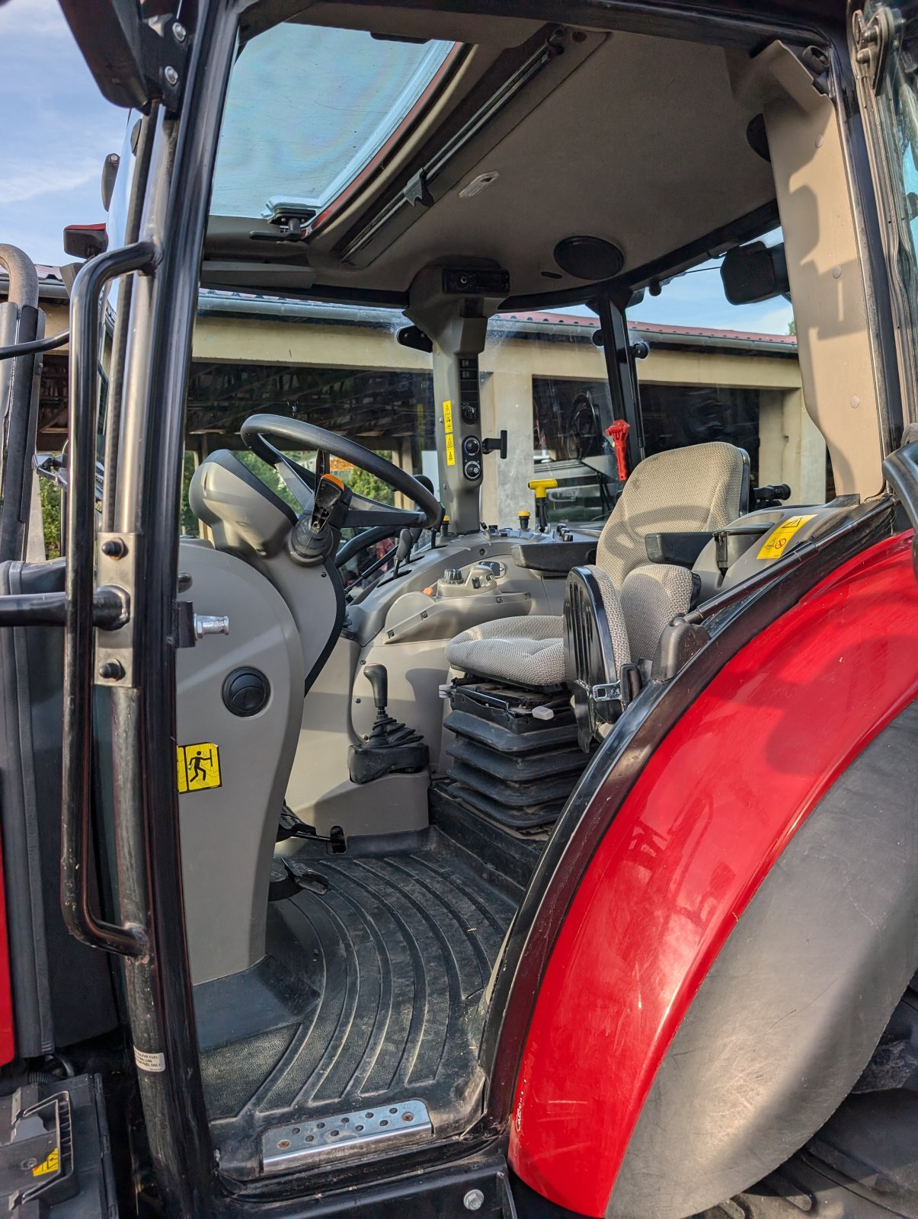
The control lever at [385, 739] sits 3.29 m from the camera.
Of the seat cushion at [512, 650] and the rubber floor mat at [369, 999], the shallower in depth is the rubber floor mat.
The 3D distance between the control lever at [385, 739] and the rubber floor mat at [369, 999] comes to 1.00 m.
